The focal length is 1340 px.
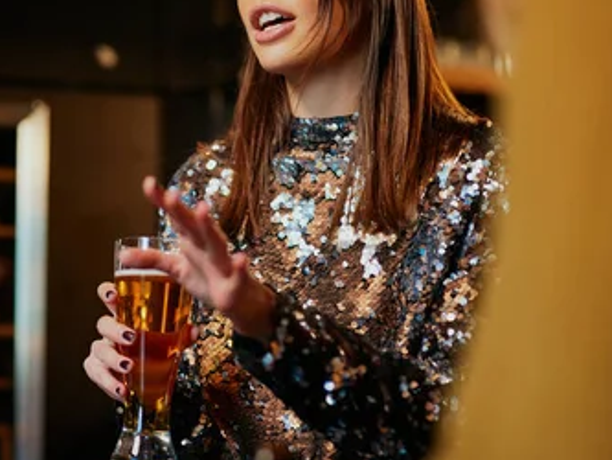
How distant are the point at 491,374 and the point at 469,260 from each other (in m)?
1.11

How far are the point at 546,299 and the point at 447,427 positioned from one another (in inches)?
33.9

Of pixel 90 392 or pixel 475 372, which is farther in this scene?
pixel 90 392

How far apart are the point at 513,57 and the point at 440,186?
3.74ft

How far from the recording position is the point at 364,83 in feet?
6.77

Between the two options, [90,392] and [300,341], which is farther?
[90,392]

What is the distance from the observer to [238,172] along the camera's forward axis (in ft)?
6.97

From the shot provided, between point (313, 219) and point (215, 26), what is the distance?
4136mm

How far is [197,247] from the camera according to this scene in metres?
1.40

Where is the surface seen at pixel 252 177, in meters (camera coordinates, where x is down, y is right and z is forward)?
(-0.08, -0.08, 2.10)

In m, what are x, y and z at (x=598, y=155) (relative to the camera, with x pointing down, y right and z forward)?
(-0.04, 0.16, 0.77)

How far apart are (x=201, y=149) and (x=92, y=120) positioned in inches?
157

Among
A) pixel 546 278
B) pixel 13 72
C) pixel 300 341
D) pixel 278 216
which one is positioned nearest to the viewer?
pixel 546 278

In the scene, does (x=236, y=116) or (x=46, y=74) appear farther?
(x=46, y=74)

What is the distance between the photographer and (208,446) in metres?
1.91

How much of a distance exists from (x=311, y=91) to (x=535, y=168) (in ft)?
4.36

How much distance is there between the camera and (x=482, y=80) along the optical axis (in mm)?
4881

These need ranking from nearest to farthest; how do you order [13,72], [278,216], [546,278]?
[546,278] → [278,216] → [13,72]

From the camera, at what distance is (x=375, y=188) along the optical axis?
197cm

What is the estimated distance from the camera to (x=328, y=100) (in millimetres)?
2094

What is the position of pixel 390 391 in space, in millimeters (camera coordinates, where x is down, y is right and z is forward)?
(194, 102, 1617)

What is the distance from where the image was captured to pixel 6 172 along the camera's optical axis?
250 inches

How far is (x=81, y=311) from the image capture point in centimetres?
608
